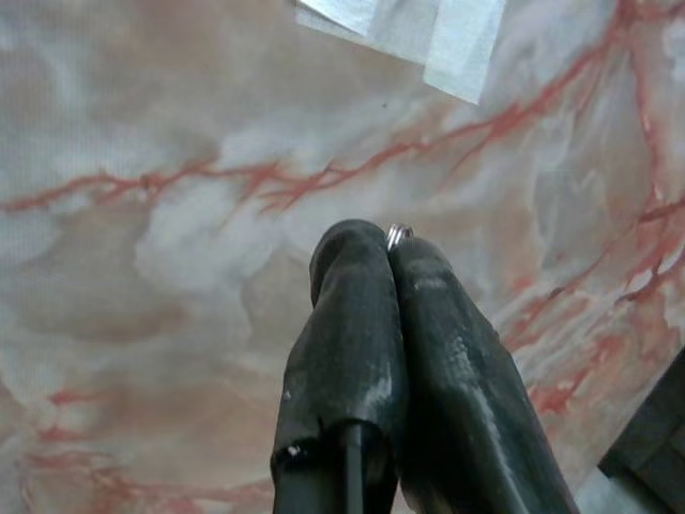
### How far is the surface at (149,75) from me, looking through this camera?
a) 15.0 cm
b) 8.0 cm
a) 15.0 cm

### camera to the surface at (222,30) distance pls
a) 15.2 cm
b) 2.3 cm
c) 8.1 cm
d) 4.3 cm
a) 15.2 cm

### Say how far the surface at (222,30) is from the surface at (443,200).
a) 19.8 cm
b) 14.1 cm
b) 14.1 cm

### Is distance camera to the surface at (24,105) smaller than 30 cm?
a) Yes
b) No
a) Yes

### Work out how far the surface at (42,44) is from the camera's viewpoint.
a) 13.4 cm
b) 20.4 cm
a) 13.4 cm

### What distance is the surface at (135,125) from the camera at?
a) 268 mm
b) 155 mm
b) 155 mm

